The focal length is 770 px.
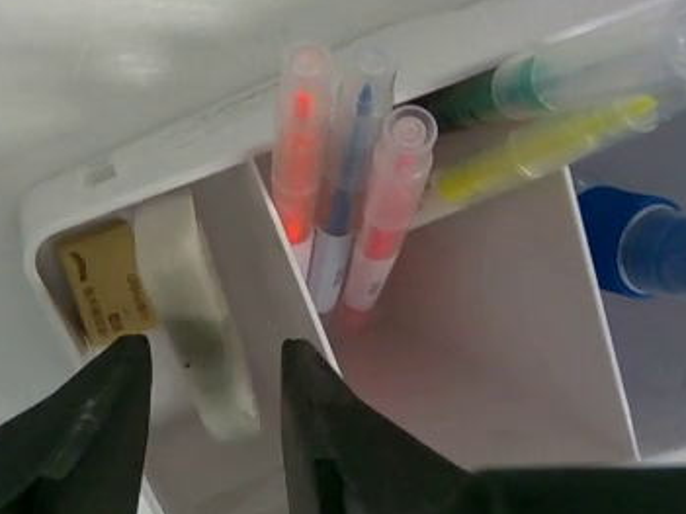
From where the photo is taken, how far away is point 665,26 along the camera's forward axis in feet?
0.35

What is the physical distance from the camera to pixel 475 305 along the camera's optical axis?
7.99 inches

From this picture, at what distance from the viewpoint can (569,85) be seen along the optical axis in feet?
0.41

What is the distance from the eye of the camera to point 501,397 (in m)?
0.20

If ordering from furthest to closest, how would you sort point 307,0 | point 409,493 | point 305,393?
point 307,0, point 305,393, point 409,493

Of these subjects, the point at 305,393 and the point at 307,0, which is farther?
the point at 307,0

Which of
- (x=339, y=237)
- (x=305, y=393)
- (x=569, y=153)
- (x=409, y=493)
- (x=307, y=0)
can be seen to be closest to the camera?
(x=409, y=493)

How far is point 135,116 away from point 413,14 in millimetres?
97

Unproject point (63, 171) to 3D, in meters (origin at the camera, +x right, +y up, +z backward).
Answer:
(-0.082, 0.025, -0.215)

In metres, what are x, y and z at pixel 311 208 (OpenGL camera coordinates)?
(-0.007, 0.010, -0.151)

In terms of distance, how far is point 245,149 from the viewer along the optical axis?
145mm

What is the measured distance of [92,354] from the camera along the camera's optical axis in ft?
0.69

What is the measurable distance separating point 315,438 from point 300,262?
0.233 feet

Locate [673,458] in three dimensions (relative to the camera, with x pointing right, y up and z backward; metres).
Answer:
(0.071, -0.044, -0.175)

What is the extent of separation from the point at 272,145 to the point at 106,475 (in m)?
0.07

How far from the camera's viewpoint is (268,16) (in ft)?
0.77

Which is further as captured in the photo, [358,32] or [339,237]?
[358,32]

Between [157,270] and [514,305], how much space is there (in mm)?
84

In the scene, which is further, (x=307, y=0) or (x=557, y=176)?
(x=307, y=0)

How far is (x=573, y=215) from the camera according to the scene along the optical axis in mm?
152

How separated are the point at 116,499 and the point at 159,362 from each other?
13.1 centimetres

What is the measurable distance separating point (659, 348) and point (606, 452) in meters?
0.04

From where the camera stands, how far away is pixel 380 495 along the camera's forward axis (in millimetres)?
74
